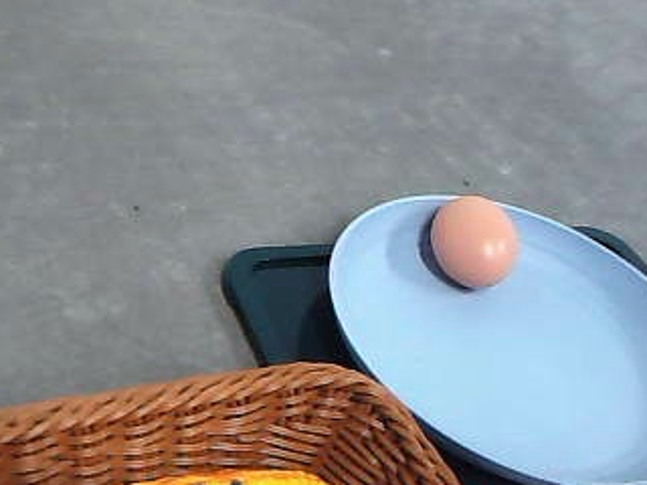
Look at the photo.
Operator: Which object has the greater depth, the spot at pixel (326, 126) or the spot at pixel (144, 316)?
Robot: spot at pixel (326, 126)
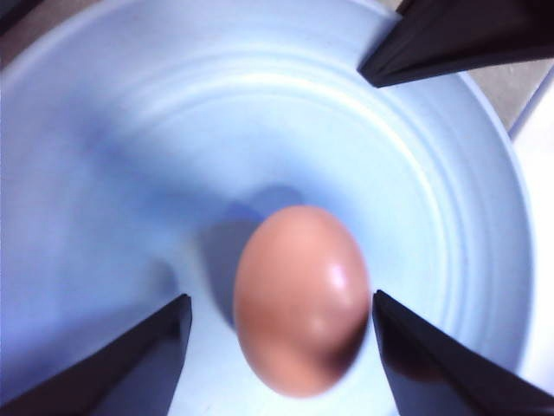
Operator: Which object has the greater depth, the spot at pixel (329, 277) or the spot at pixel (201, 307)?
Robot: spot at pixel (201, 307)
